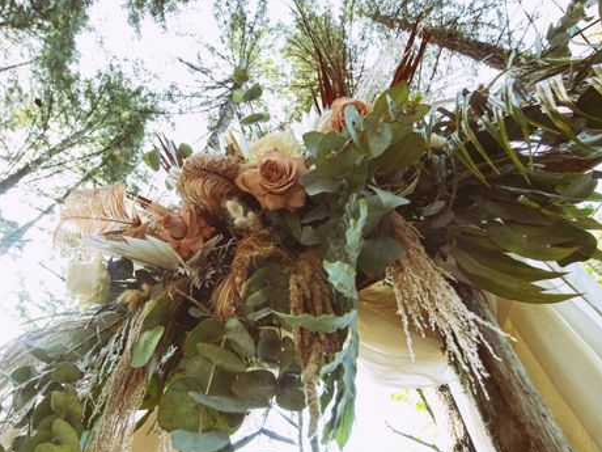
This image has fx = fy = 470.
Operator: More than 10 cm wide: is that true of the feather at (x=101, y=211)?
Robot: nope
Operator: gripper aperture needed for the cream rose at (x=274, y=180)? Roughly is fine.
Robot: about 0.08 m
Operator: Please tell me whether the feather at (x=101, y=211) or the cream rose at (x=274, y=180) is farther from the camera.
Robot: the feather
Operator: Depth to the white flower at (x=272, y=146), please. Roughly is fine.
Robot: about 0.58 m
